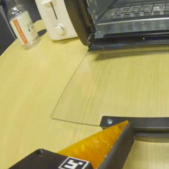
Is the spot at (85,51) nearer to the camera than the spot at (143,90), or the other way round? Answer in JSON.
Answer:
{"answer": "spot at (143,90)"}
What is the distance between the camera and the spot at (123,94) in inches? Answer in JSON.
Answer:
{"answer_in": 9.1}
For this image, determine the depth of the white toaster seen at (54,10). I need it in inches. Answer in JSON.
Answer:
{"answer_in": 14.0}
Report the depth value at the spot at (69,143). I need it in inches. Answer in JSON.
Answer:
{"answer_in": 8.0}
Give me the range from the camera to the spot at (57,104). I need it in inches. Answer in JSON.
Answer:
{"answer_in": 10.7}
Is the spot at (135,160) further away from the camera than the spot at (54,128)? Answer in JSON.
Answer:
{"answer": false}
